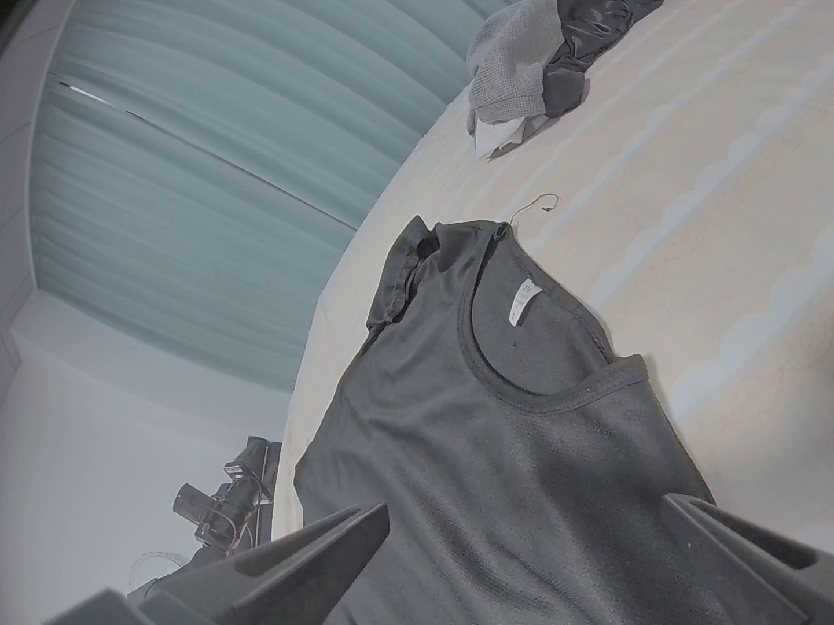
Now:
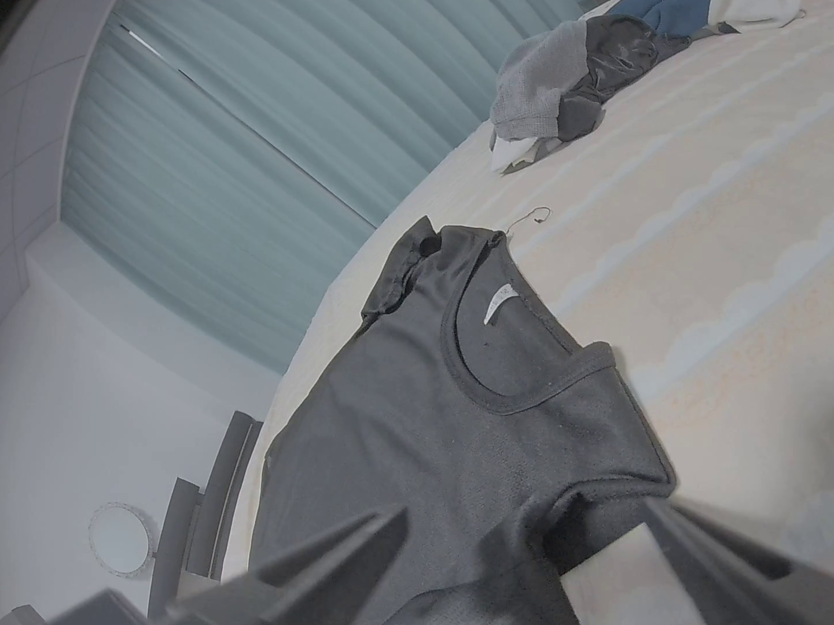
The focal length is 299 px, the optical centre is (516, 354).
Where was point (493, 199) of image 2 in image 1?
[486, 187]
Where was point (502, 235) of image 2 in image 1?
[507, 226]
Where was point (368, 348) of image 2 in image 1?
[380, 359]
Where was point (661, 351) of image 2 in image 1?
[714, 345]
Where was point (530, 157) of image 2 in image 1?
[517, 138]
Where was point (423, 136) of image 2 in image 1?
[392, 131]
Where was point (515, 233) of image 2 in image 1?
[521, 223]
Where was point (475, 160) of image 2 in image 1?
[452, 145]
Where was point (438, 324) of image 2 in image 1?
[454, 327]
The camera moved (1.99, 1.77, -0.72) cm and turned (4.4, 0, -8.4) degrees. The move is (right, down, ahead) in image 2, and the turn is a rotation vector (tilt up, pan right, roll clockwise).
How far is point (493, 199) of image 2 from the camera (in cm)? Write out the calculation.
In image 1: (486, 187)
Lens distortion: too large to triangulate
Depth by eye: about 33.5 cm
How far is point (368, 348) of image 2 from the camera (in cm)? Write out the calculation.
In image 1: (380, 359)
Lens distortion: too large to triangulate
Depth by eye: about 34.3 cm
